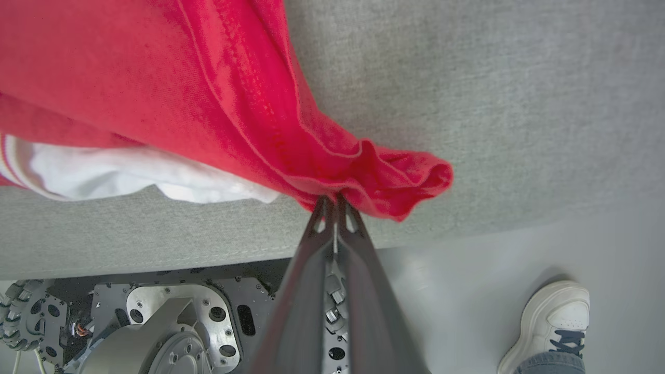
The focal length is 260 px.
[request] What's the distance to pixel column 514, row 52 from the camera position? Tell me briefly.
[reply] Around 10.3 centimetres.
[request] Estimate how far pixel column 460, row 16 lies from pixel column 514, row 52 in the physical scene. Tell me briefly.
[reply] ~2.7 centimetres
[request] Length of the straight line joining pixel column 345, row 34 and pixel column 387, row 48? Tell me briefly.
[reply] approx 1.9 centimetres
